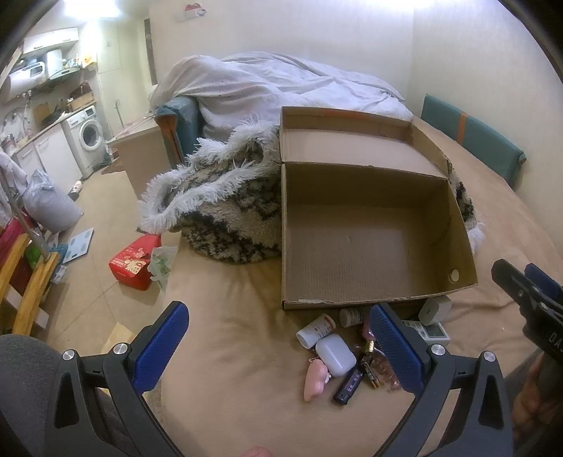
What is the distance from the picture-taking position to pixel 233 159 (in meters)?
0.355

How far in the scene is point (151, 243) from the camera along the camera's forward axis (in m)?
0.899

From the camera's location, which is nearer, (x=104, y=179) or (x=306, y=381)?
(x=306, y=381)

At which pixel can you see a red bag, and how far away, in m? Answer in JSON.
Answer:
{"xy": [135, 264], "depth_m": 0.790}

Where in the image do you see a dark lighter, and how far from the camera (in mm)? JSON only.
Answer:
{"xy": [348, 382], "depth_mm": 211}

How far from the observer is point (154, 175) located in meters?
0.772

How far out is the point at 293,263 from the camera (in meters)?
0.330

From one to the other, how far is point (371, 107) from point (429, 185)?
886 mm

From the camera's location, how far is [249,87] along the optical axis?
18.82 inches

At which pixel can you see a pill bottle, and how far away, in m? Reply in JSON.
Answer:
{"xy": [314, 330], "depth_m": 0.248}

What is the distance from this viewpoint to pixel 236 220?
32.4 centimetres

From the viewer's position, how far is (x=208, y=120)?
19.98 inches

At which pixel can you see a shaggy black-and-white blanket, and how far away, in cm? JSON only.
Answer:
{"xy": [225, 211], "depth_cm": 32.6}

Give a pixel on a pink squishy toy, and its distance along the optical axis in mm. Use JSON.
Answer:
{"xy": [314, 381], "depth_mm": 211}

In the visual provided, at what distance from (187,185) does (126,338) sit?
1.862ft

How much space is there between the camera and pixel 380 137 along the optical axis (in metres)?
0.381

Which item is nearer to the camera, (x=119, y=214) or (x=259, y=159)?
(x=259, y=159)

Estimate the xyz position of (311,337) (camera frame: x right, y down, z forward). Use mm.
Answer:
(39, 120, 243)

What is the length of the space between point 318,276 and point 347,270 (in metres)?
0.048

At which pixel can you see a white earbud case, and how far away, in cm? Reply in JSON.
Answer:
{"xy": [335, 355], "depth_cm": 22.4}

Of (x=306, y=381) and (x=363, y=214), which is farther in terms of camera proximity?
(x=363, y=214)

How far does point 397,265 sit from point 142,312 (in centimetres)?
91.0

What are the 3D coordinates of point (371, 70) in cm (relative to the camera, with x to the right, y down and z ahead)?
(75.2, -137.5, 124.0)
